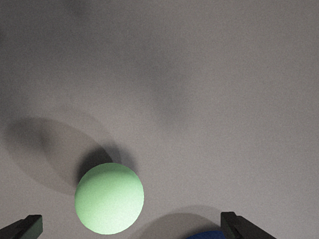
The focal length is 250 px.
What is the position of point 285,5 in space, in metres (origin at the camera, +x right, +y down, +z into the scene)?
(0.092, -0.083, 0.184)

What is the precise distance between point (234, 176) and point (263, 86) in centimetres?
7.4

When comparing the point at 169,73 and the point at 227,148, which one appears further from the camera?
the point at 227,148

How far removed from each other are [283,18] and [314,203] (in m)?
0.170

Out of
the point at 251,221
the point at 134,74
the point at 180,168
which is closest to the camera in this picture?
the point at 134,74

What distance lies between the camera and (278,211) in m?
0.223

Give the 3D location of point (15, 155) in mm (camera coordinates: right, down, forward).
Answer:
(-83, 21, 146)

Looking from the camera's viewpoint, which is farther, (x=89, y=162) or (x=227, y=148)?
(x=227, y=148)

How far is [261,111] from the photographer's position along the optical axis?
0.642 ft

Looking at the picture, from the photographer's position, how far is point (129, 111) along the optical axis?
163mm

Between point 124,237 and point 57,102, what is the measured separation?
10.5 centimetres

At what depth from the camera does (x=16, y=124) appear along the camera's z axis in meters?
0.143

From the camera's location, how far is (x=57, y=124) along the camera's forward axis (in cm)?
15.0

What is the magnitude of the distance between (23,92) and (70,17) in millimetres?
49

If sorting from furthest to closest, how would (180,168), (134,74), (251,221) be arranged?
(251,221) → (180,168) → (134,74)

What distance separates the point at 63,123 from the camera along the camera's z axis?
151 mm

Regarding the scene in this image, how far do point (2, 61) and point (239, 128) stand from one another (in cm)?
16.0

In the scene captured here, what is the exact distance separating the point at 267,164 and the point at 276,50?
3.59 inches

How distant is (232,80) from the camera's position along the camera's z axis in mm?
182

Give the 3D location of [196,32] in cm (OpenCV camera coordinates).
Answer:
(2.4, -5.8, 16.6)

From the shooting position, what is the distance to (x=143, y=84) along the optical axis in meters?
0.162

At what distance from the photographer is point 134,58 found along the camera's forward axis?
0.157m
